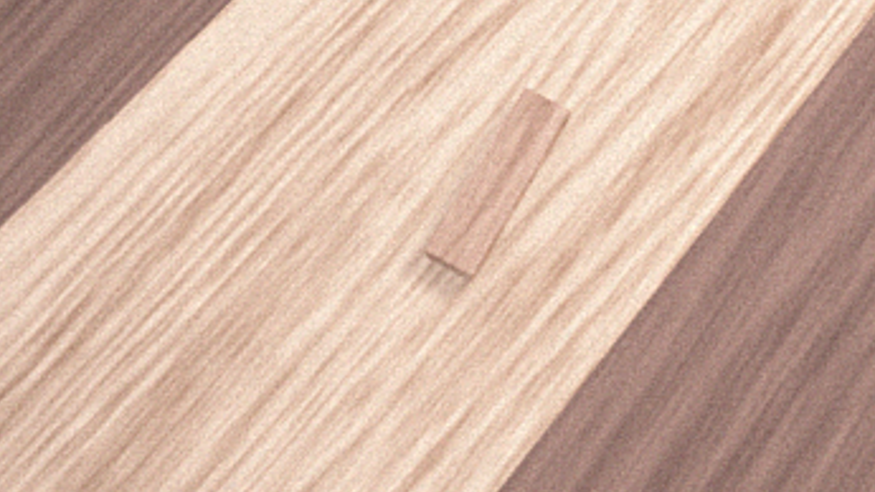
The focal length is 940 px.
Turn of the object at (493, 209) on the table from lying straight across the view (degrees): 59
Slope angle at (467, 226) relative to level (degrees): 0
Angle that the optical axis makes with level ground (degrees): 72
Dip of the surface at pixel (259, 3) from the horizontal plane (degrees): 0
